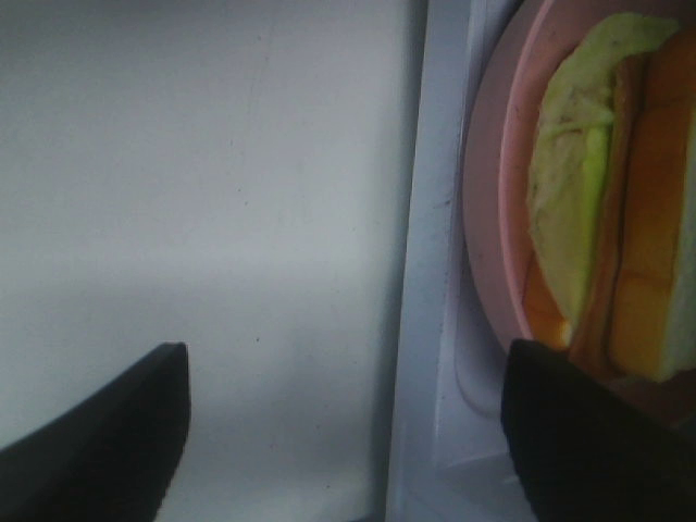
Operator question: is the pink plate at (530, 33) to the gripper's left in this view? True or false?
false

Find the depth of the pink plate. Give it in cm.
18.0 centimeters

